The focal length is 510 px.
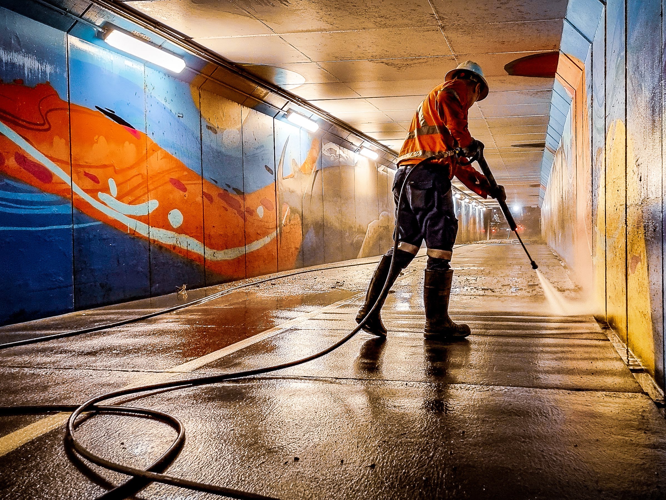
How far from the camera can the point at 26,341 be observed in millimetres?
3919

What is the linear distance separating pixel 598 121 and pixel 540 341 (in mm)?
2053

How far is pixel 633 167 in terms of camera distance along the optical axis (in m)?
2.46

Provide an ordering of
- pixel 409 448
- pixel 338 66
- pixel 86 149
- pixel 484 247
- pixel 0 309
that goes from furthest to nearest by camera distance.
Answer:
pixel 484 247 > pixel 338 66 > pixel 86 149 > pixel 0 309 > pixel 409 448

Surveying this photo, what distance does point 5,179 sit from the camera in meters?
5.00

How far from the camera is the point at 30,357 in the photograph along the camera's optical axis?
3.46 m

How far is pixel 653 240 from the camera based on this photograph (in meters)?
2.07

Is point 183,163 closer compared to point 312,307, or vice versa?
point 312,307

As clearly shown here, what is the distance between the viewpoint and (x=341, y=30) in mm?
5916

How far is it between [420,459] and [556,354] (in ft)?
5.31

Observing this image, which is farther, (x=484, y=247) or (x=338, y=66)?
(x=484, y=247)

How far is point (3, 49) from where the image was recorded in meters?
4.99

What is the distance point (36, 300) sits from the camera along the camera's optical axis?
207 inches

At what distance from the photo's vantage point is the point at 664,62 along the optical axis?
189 centimetres

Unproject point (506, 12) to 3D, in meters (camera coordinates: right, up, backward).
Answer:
(1.82, 2.49, -5.09)

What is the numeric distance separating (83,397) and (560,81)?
23.5 feet

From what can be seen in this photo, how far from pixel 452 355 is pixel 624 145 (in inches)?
63.4

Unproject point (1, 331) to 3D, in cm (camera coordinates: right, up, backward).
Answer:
(-263, -66, -462)

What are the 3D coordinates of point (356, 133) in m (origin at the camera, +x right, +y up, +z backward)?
(0.61, 2.82, -12.42)

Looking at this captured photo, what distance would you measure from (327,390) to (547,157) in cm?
1435

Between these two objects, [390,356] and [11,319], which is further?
[11,319]

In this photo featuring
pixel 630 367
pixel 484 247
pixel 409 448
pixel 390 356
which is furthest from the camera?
pixel 484 247

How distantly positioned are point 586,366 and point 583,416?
0.78 meters
